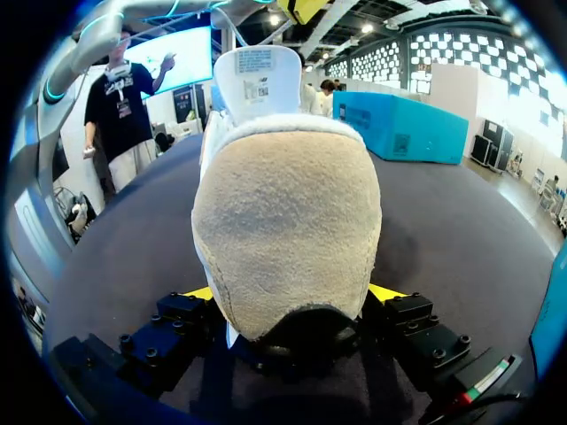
[request] Between pixel (396, 166) and pixel (365, 78), what's the distance, in inches? A rough figure will do. Number only.
[reply] 252
[request] Distance of pixel (418, 256) from the lens, in inches? A rough figure will do. Number only.
[reply] 6
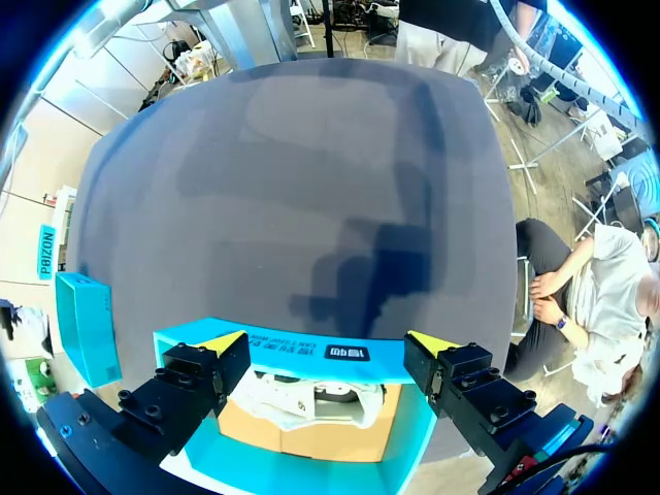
[request] Between pixel (269, 227) and pixel (494, 288), what's the distance, in inches? A rough figure will do. Number only.
[reply] 17
[request] Distance of pixel (427, 307) from the lens, in inches? A rough figure will do. Number only.
[reply] 13
